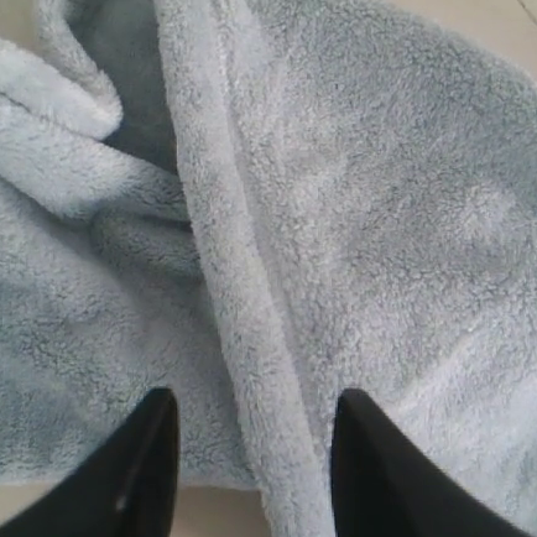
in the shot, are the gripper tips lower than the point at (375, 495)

No.

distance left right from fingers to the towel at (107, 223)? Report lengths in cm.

Close to 5.3 cm to the left.

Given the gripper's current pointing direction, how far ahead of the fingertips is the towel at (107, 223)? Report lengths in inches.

Something like 4.2 in.

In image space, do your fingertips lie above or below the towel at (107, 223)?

In the camera image, the fingertips are below the towel at (107, 223).

